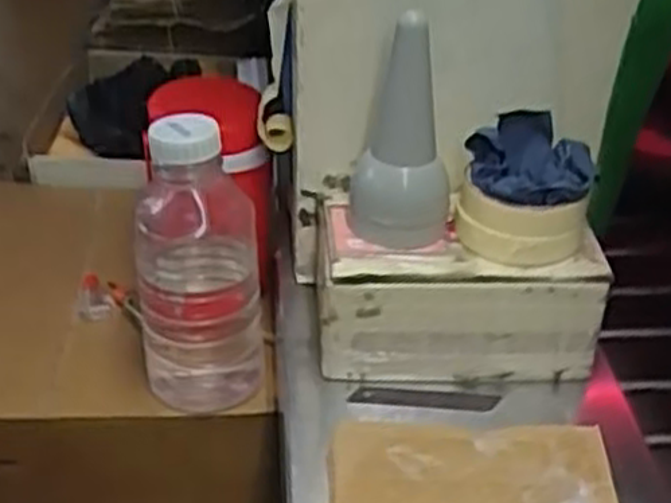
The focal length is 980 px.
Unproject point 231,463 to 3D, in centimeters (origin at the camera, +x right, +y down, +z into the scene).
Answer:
(-8.5, 17.4, 80.9)

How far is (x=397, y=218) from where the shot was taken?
672mm

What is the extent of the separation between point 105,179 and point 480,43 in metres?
0.466

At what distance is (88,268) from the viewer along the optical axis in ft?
2.974

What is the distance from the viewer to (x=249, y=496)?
0.837 metres

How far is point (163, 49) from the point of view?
1.303 meters

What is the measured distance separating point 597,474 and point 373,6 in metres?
0.365

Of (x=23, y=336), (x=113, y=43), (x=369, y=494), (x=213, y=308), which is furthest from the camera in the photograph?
(x=113, y=43)

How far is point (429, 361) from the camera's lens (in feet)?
2.231

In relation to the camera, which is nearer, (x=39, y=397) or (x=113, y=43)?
(x=39, y=397)

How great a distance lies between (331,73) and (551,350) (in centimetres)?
28.5

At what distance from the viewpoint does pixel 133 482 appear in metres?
0.818

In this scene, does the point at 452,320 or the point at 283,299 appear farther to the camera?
the point at 283,299

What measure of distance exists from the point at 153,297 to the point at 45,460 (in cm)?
17.8

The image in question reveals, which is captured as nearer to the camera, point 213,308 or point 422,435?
point 422,435

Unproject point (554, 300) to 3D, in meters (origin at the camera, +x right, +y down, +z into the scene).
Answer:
(0.149, 0.033, 0.657)

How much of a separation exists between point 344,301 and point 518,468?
0.156 m

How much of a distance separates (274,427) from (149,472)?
0.113 meters

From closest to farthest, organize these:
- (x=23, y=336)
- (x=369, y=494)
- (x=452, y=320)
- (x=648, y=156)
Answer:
1. (x=369, y=494)
2. (x=452, y=320)
3. (x=23, y=336)
4. (x=648, y=156)

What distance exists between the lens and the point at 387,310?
0.652 meters

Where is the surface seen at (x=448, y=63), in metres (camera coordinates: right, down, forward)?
(0.087, -0.143, 0.749)

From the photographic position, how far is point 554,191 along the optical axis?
0.639m

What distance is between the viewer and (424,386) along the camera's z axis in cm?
69.0
